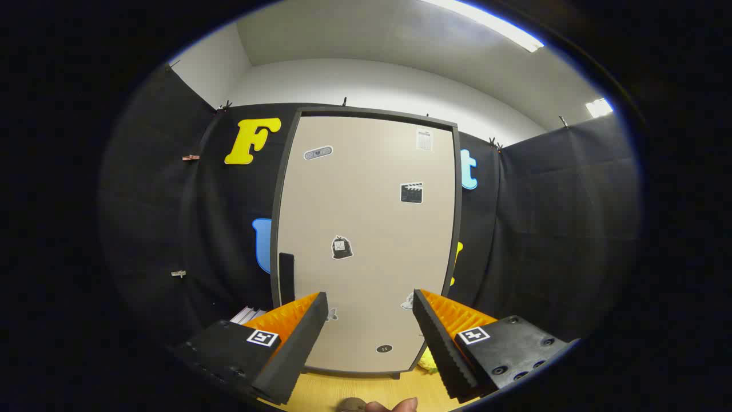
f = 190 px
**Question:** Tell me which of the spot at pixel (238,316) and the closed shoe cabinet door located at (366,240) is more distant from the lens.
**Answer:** the spot at pixel (238,316)

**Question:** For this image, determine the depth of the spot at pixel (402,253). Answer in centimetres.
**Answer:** 32.7 centimetres

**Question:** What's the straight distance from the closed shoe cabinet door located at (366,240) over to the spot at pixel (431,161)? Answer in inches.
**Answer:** 8.3 inches

